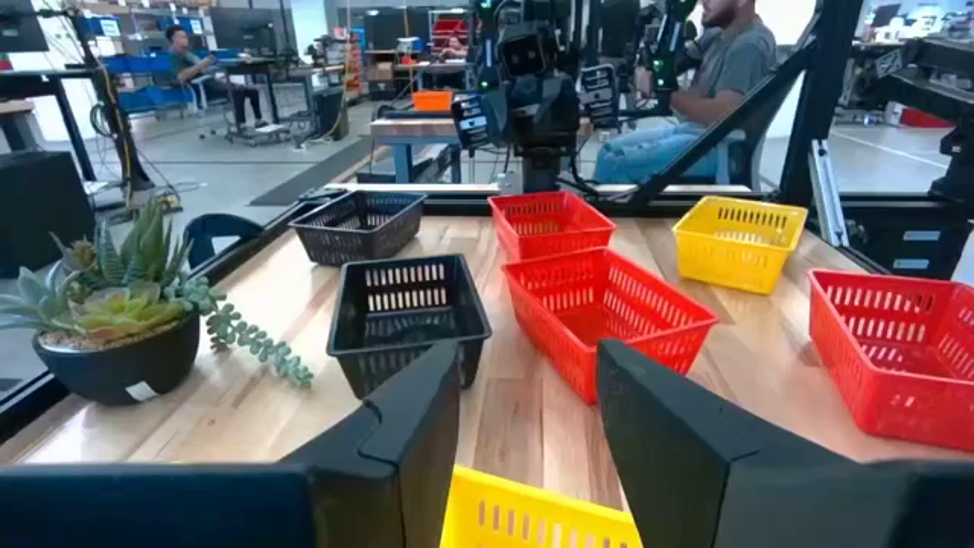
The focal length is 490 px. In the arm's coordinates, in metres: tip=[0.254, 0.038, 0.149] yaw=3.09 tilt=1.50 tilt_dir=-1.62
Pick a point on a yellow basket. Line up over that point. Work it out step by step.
Yellow basket: at (506, 515)
Going straight down, the gripper lands: below the image
Gap right in the image ~ -0.007 m
Gap up in the image ~ 0.071 m
Image right, in the arm's axes = (cos(yaw), sin(yaw)) = (cos(3.09), sin(3.09)) = (-0.999, 0.052)
Image up, in the arm's axes = (-sin(yaw), cos(yaw)) = (-0.052, -0.999)
Move = gap right * image right + gap up * image up = -0.007 * (-0.999, 0.052) + 0.071 * (-0.052, -0.999) = (0.003, -0.071) m
Goal = tip + move = (0.254, 0.038) + (0.003, -0.071) = (0.257, -0.033) m
Length of the move = sqrt(0.003**2 + (-0.071)**2) = 0.071 m
Lined up to begin with (within 0.02 m)? 0.071 >= 0.02, so no
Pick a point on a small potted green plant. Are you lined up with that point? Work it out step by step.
Small potted green plant: at (116, 306)
Going straight down, the gripper lands: below the image
Gap right in the image ~ -0.272 m
Gap up in the image ~ 0.206 m
Image right, in the arm's axes = (cos(yaw), sin(yaw)) = (cos(3.09), sin(3.09)) = (-0.999, 0.052)
Image up, in the arm's axes = (-sin(yaw), cos(yaw)) = (-0.052, -0.999)
Move = gap right * image right + gap up * image up = -0.272 * (-0.999, 0.052) + 0.206 * (-0.052, -0.999) = (0.261, -0.220) m
Goal = tip + move = (0.254, 0.038) + (0.261, -0.220) = (0.515, -0.182) m
Length of the move = sqrt(0.261**2 + (-0.220)**2) = 0.341 m
Lined up (within 0.02 m)? 0.341 >= 0.02, so no
